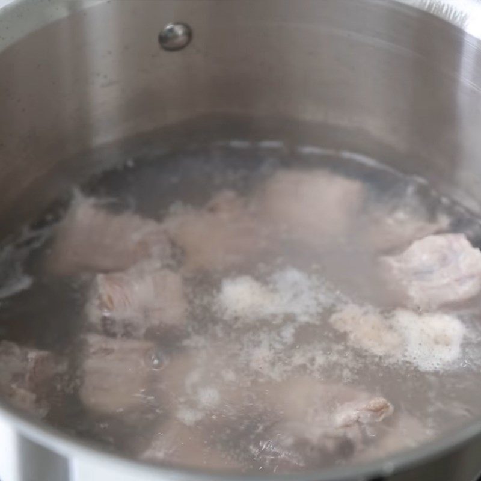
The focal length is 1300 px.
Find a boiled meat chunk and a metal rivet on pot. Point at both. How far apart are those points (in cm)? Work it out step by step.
Boiled meat chunk: pixel (320, 421), depth ≈ 46.1 cm
Metal rivet on pot: pixel (175, 36), depth ≈ 53.8 cm
Offset across the image ≈ 15.8 cm
Depth offset = 53.8 - 46.1 = 7.7 cm
Distance = sqrt(offset across the image^2 + depth offset^2) = sqrt(15.8^2 + 7.7^2) = 17.6 cm
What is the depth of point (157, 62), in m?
0.543
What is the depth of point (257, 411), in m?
0.468
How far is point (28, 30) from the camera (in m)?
0.490
